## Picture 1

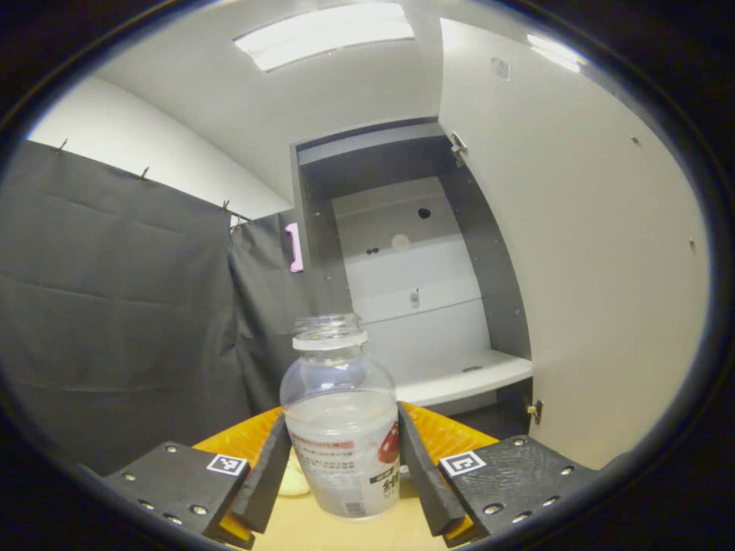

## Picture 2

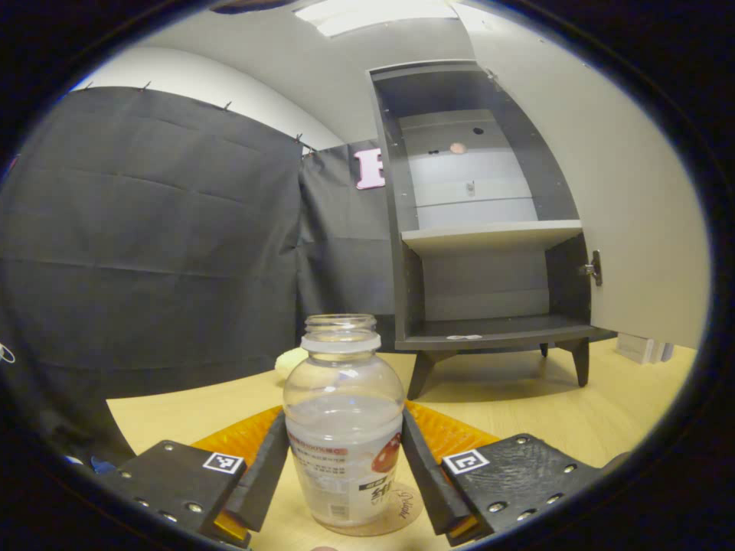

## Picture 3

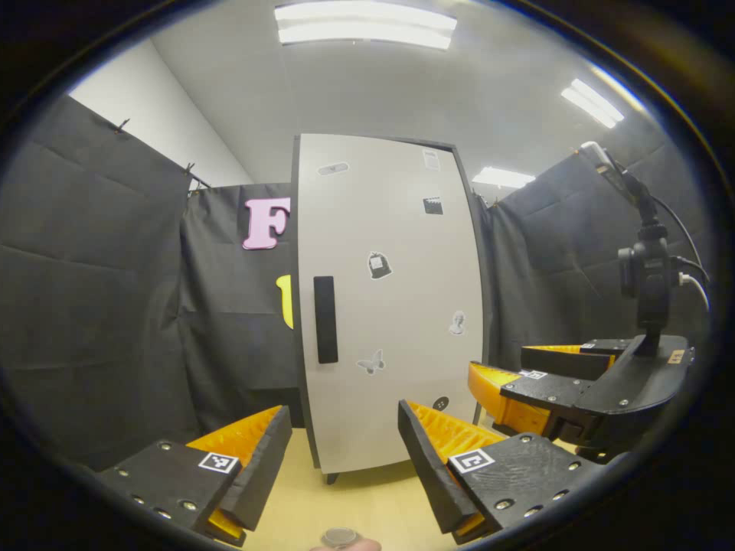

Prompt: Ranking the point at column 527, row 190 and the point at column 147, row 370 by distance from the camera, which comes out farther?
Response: The point at column 527, row 190

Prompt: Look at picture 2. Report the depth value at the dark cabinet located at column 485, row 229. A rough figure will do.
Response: About 393mm

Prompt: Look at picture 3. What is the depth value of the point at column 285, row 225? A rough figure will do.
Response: About 1289mm

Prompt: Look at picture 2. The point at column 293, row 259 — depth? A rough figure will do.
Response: About 1278mm

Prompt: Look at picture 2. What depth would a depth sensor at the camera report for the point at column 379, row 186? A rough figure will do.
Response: About 1327mm

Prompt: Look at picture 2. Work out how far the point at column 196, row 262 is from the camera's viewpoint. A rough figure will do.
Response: About 822mm

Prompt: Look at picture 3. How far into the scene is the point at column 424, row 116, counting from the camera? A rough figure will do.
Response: About 1818mm

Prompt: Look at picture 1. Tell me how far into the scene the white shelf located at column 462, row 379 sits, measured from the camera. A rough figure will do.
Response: About 443mm

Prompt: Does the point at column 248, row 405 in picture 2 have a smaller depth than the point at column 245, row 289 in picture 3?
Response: Yes

